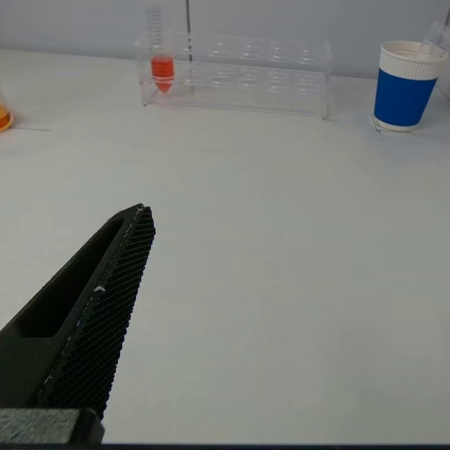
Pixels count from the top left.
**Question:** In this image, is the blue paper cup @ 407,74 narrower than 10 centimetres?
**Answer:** yes

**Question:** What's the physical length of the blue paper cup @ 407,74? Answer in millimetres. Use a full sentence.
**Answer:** The estimated length of the blue paper cup @ 407,74 is 110 millimetres.

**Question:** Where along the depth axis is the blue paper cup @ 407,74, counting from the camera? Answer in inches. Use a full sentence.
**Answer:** The range from the camera to the blue paper cup @ 407,74 is 18.0 inches.

